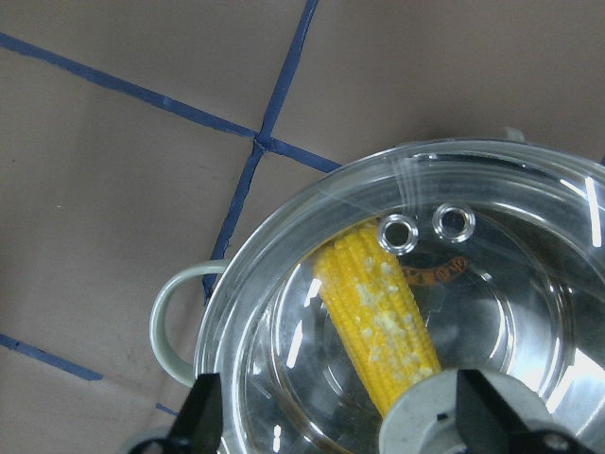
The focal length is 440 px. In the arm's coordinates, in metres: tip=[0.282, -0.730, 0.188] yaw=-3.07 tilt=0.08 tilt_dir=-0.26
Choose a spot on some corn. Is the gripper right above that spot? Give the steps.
Corn: at (366, 293)
Spot straight below the gripper: (337, 314)
Offset right in the image ≈ 0.016 m
Offset up in the image ≈ 0.014 m
Image right, in the arm's axes = (cos(yaw), sin(yaw)) = (cos(-3.07), sin(-3.07)) = (-0.997, -0.072)
Image up, in the arm's axes = (-sin(yaw), cos(yaw)) = (0.072, -0.997)
Move = offset right * image right + offset up * image up = 0.016 * (-0.997, -0.072) + 0.014 * (0.072, -0.997) = (-0.015, -0.015) m
Goal = tip + move = (0.282, -0.730) + (-0.015, -0.015) = (0.267, -0.745) m
Length of the move = sqrt((-0.015)^2 + (-0.015)^2) = 0.021 m
Lined up (within 0.02 m)? 0.021 >= 0.02, so no
